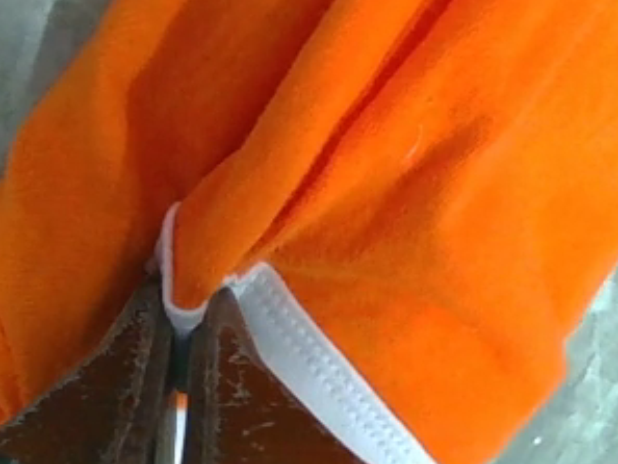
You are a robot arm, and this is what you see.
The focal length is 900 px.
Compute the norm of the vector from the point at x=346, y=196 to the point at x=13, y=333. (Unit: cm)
5.5 cm
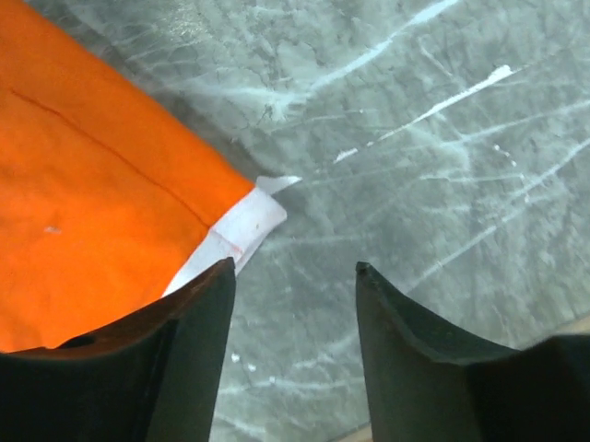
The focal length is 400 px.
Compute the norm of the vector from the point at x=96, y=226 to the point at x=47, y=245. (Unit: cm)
2.1 cm
